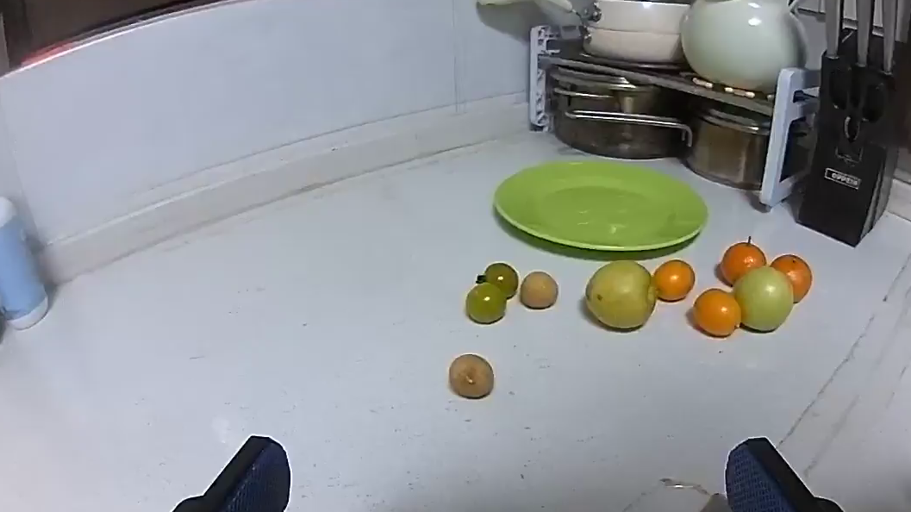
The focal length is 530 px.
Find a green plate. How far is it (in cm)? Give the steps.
Location: (588, 205)
Edges: (494, 201), (706, 210)
Size in the image = √((706 - 494)² + (210 - 201)²) = 212 px
Actual size ≈ 22.1 cm
Distance from the camera = focal length × actual size / size in the image = 530 × 22.1 / 212 = 55.2 cm
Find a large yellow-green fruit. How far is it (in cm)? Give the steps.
Location: (621, 294)
Edges: (585, 295), (656, 295)
Size in the image = 656 - 585 = 71 px
Actual size ≈ 5.1 cm
Distance from the camera = focal length × actual size / size in the image = 530 × 5.1 / 71 = 38.1 cm
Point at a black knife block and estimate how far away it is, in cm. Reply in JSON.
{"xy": [846, 189], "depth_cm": 48.5}
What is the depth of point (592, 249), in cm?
48.7
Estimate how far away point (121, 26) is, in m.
0.43
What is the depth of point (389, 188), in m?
0.62
